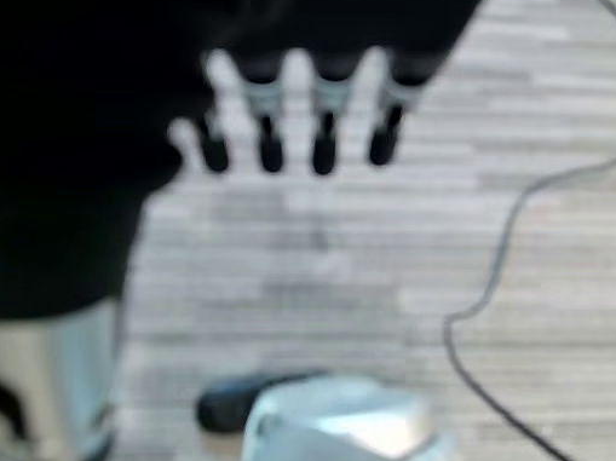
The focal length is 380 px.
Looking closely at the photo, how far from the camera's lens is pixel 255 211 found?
25.19 inches

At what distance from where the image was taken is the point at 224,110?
0.710 m

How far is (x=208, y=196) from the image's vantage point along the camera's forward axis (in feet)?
2.123

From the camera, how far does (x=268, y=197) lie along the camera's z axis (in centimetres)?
64.9

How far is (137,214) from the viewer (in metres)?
0.082

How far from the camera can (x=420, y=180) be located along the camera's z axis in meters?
0.667

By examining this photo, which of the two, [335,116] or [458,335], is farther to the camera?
[458,335]

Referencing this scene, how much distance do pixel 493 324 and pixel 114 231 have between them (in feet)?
1.999

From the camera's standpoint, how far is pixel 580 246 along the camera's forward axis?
627 mm

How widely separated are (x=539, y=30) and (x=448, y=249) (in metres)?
0.550

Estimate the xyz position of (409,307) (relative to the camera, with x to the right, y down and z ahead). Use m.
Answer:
(0.157, 0.119, 0.585)

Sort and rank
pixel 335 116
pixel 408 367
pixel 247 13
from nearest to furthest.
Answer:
pixel 247 13 → pixel 335 116 → pixel 408 367

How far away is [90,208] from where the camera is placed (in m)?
0.074

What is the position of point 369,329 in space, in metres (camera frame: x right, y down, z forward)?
(0.093, 0.149, 0.573)

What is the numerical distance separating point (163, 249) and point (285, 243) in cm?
19.3

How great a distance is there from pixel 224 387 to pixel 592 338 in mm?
549

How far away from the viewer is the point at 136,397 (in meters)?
0.535

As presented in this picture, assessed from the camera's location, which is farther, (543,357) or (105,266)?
(543,357)

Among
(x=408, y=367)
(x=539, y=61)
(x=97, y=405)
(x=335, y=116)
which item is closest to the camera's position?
(x=97, y=405)

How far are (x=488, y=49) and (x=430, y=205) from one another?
1.271 ft

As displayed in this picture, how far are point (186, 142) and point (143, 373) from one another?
1.274 ft

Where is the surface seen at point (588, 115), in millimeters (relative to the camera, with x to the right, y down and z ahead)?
(535, -219, 727)

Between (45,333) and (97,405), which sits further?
(97,405)
